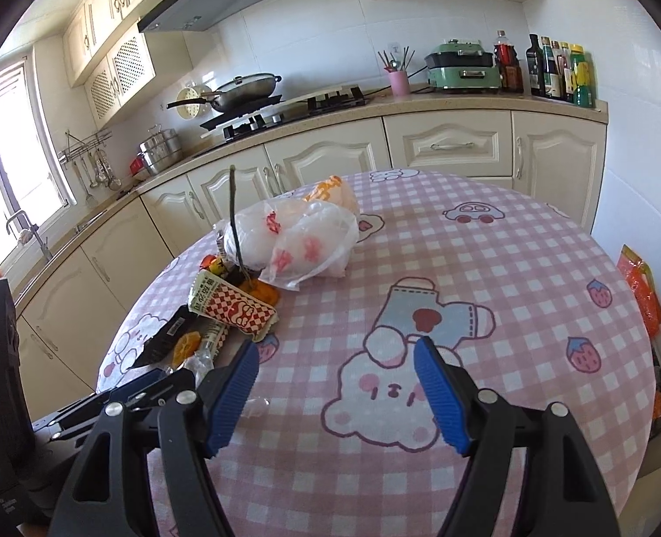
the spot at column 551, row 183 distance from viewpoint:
25.8 inches
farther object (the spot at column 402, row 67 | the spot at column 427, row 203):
The spot at column 402, row 67
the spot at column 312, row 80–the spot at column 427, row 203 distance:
48.0 inches
